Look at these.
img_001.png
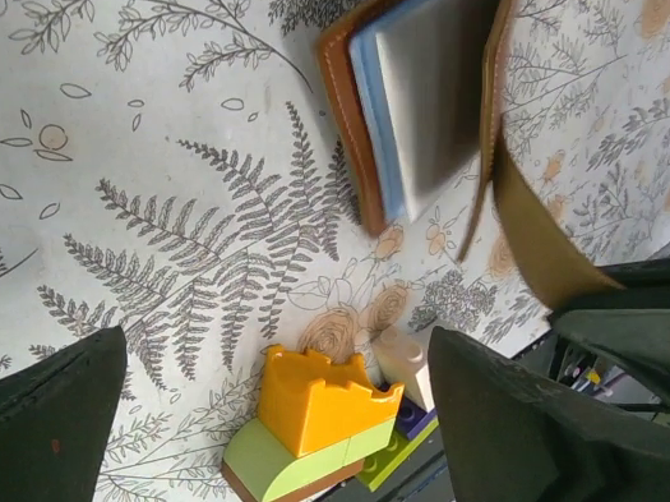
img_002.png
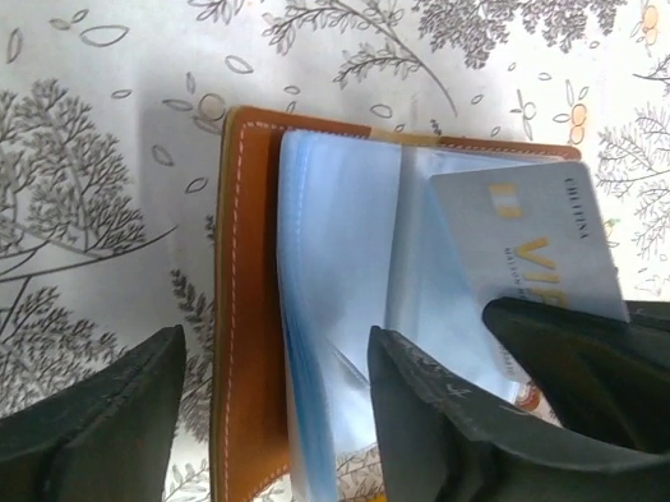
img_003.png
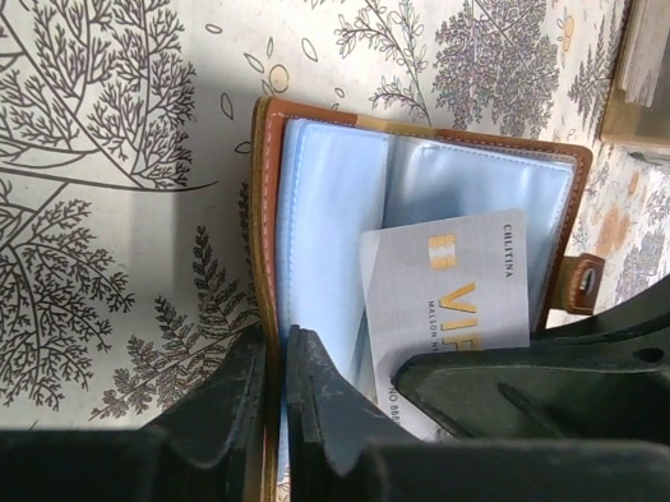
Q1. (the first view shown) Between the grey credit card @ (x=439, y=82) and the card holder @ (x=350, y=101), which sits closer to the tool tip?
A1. the card holder

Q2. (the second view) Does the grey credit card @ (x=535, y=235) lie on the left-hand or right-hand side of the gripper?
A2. right

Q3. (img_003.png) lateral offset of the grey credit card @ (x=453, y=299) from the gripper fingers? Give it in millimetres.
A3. 58mm right

